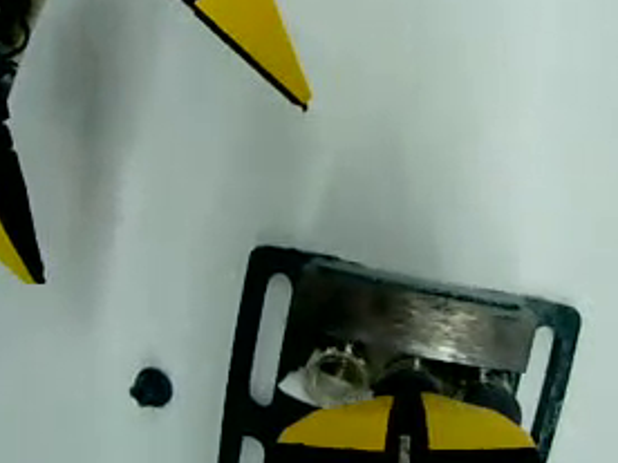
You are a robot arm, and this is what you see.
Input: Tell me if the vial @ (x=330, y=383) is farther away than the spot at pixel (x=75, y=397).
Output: No.
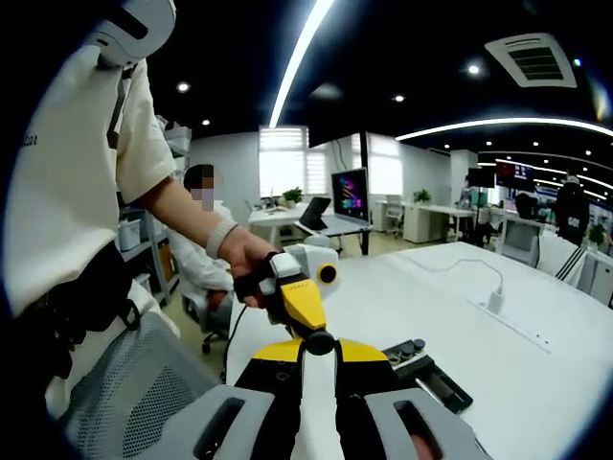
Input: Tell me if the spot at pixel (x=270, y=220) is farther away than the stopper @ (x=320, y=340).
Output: Yes.
